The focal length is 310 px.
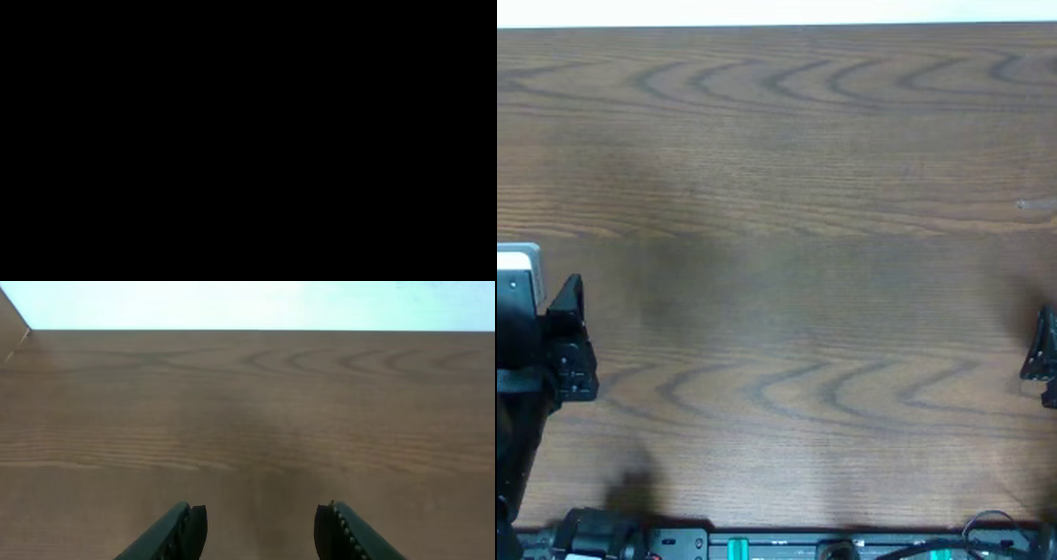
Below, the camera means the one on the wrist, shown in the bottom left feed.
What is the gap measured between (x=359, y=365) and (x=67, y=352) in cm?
62.4

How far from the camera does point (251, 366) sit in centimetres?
62.9

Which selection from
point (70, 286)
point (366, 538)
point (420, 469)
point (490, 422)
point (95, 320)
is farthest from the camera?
point (95, 320)

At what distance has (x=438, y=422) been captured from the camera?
52.9 centimetres

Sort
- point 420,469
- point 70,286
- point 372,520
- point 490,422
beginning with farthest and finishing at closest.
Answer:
point 70,286 > point 490,422 > point 420,469 > point 372,520

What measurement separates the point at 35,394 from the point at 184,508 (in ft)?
2.17

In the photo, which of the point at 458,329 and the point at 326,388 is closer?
the point at 326,388

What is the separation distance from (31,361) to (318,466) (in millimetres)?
632

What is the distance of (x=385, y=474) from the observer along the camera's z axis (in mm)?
478

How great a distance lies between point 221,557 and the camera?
0.42 meters

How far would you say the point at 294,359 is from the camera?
2.089ft

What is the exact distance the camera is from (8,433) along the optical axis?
55.9 centimetres

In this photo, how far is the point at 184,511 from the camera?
84 millimetres

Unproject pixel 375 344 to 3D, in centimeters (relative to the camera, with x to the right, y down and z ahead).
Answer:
(27.8, -16.4, 65.2)

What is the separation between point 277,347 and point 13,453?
52.2cm

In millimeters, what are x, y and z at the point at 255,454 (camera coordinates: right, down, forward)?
(14, 55, 511)

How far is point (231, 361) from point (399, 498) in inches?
15.78

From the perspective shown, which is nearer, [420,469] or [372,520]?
[372,520]

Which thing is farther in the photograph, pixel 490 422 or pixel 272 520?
pixel 490 422

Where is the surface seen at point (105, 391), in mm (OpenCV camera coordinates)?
(-274, -57, 608)

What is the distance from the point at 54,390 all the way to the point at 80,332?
0.18 meters

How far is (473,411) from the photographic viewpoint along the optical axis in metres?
0.54

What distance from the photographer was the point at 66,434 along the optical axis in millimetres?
553
